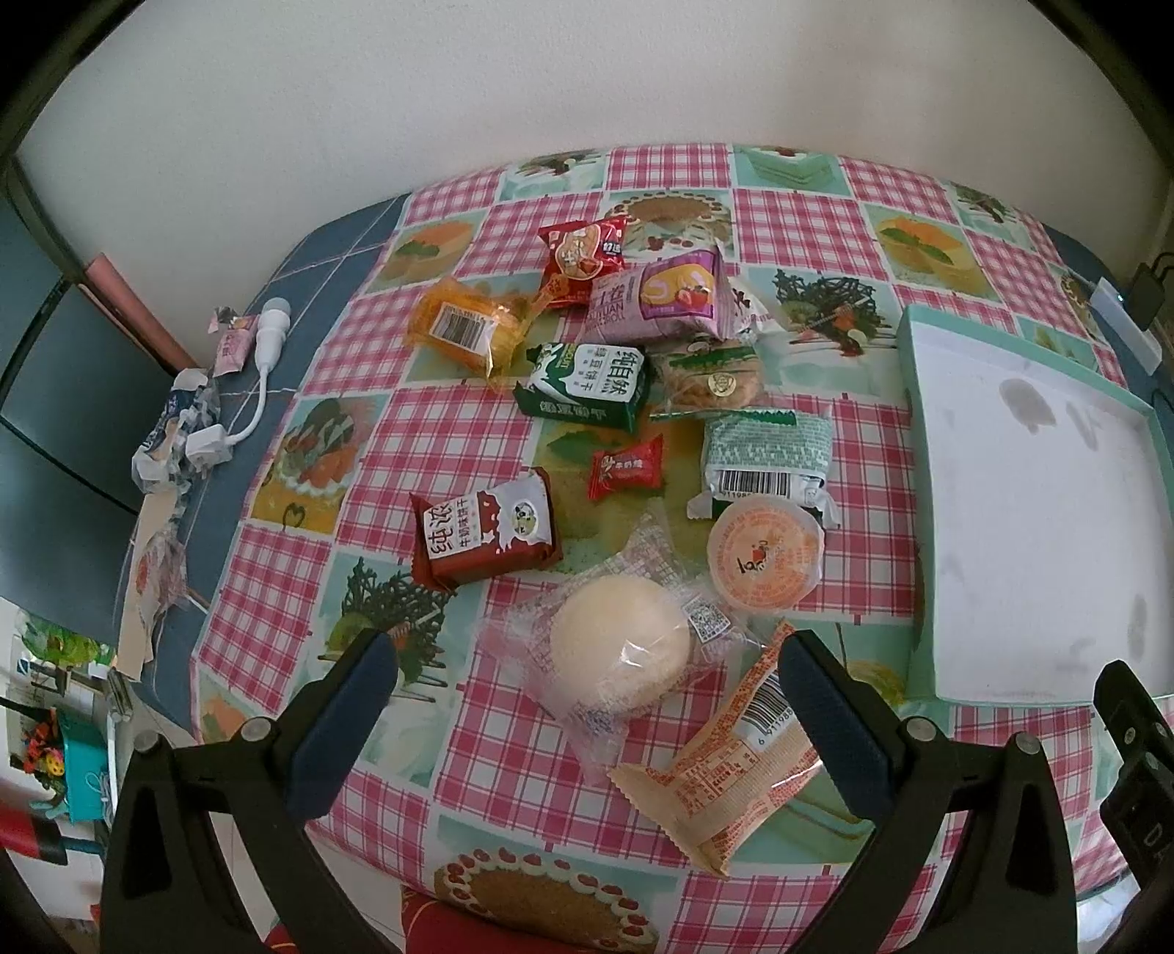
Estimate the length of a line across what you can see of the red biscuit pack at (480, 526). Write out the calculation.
Real size ~ 4.4 cm
Opposite edges: (473, 492), (492, 577)
Apparent size = sqrt((492 - 473)**2 + (577 - 492)**2) = 87 px
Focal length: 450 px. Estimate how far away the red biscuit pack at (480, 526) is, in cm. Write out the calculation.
Distance = focal length * real size / apparent size = 450 * 4.4 / 87 = 22.8 cm
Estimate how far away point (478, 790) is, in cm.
17.8
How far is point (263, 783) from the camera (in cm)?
4.7
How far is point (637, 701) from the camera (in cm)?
16.6
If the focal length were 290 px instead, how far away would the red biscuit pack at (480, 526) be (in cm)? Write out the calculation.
Distance = focal length * real size / apparent size = 290 * 4.4 / 87 = 14.7 cm
